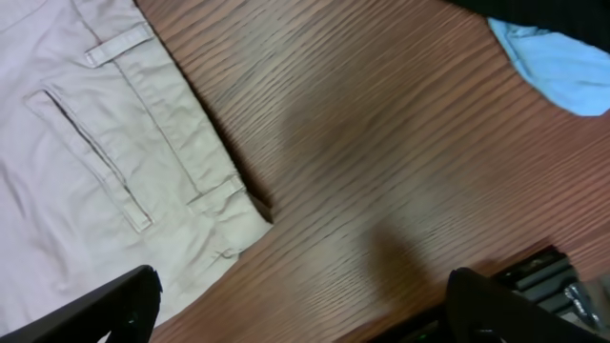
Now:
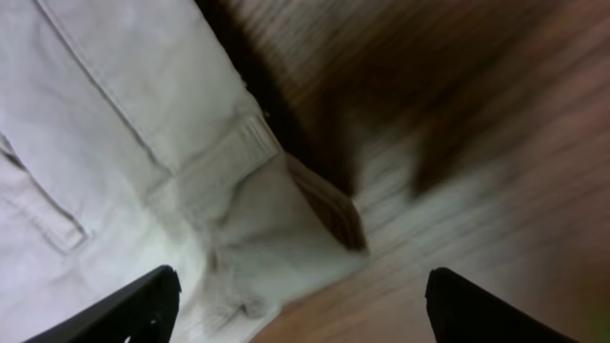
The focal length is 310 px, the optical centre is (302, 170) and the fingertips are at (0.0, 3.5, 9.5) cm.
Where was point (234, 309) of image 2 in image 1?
[218, 254]
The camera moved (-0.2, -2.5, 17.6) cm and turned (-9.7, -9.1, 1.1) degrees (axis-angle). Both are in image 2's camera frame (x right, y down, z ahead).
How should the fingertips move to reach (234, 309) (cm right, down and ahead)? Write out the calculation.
Same point in image 1: (218, 254)
Lens distortion: small
With the camera's turn undone = (218, 254) rotated by (9.7, 9.1, -1.1) degrees = (272, 199)
Parallax in y = 199 - 309 = -110 px
Pixels from centre = 199 - 170 = 29 px
Depth = (focal length · move down - pixels from centre · move ahead) / parallax = (310 · (-2.5) - 29 · 17.6) / (-110) = (-775 - 510.4) / (-110) = -1285.4 / (-110) = 11.7 cm
Right of the camera = (x - centre x) · depth / focal length = (234 - 302) · 11.7 / 310 = -2.6 cm
Down from the camera = (y - centre y) · depth / focal length = (309 - 170) · 11.7 / 310 = 5.2 cm
From the fingertips = (right, down, depth) - fingertips = (-2.6, 5.2, 11.7) - (0.0, 3.5, 9.5) = (-2.6, 1.7, 2.2) cm
Would closing now pinch that exact spot? no
